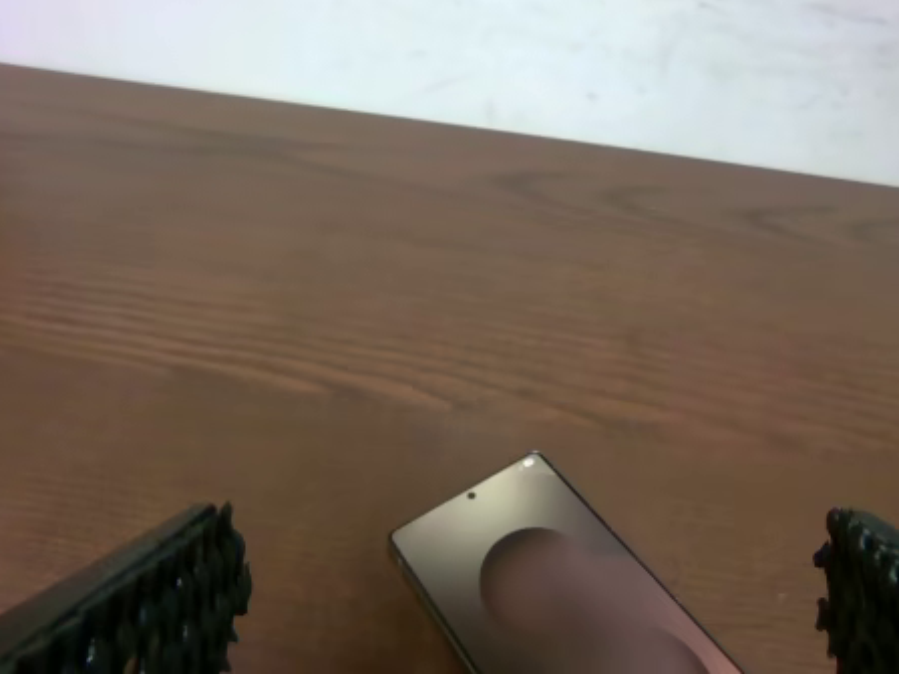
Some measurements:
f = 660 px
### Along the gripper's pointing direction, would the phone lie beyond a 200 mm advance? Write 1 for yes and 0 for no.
0

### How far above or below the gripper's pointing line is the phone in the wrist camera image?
Go 133 mm down.

